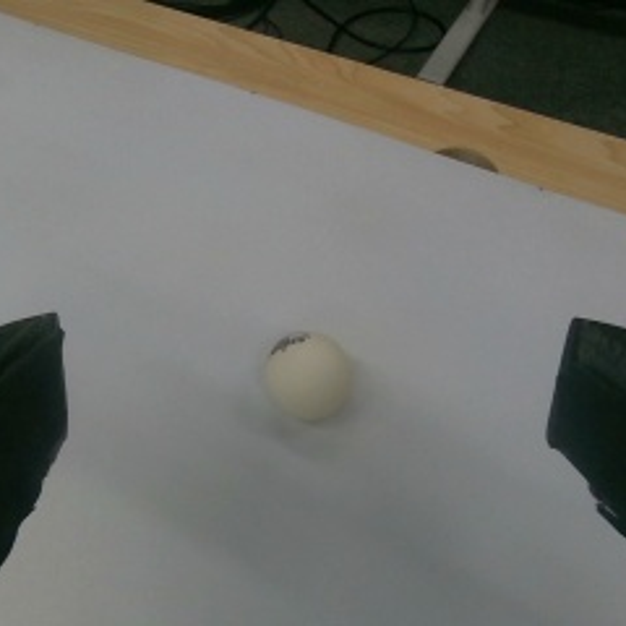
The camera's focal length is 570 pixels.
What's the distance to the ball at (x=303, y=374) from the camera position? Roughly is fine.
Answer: 10 in
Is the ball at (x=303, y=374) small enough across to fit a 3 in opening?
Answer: yes
